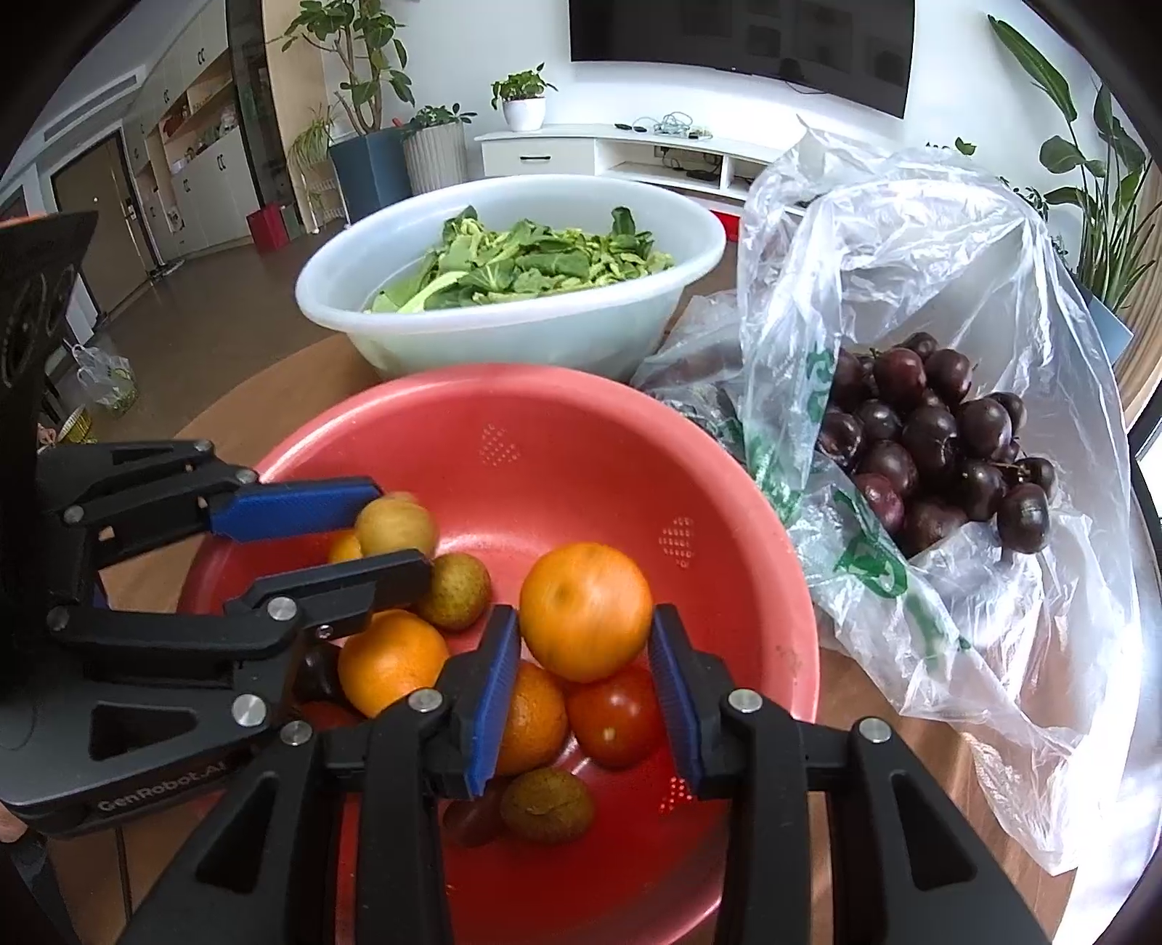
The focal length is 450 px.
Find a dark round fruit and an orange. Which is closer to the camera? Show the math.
Dark round fruit: pixel (877, 490), depth ~ 14.3 cm
Orange: pixel (587, 605), depth ~ 10.2 cm
Compare the depths: 10.2 < 14.3
Closer: orange
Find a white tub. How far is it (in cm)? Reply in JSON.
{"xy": [595, 329], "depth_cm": 16.6}
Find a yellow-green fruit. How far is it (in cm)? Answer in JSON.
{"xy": [457, 595], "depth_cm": 14.3}
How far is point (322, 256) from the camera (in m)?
0.196
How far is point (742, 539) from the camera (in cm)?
11.8
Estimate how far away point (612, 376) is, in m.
0.201
